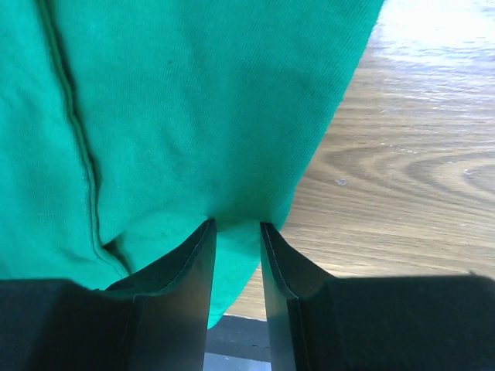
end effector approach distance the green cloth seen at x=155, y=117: 0.009 meters
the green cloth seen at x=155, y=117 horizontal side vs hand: left
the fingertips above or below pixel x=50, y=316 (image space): above
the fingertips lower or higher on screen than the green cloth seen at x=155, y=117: lower
